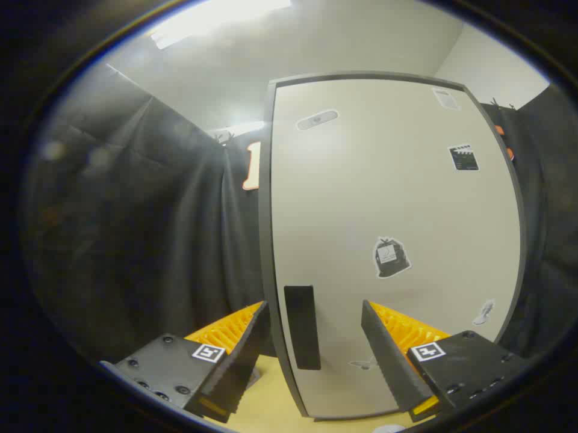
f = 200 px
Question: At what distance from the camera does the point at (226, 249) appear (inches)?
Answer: 36.9

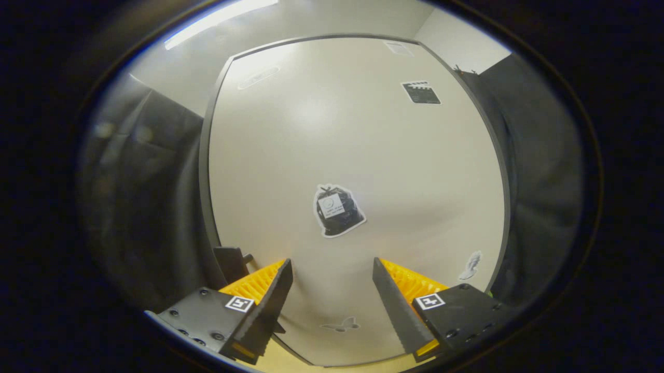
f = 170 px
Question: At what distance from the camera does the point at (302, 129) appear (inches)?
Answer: 6.2

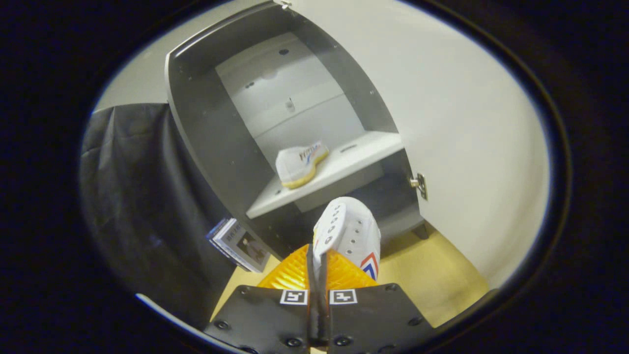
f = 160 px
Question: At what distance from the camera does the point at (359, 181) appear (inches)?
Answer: 22.2

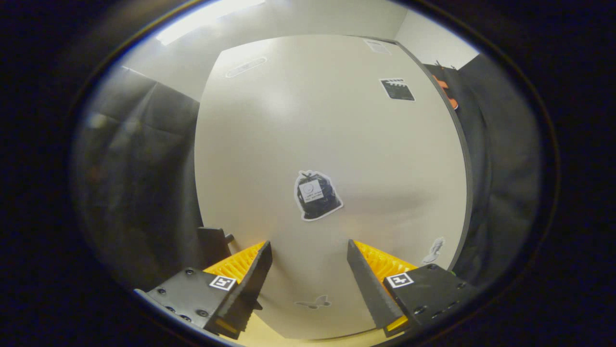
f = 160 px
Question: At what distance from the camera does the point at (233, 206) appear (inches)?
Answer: 6.2

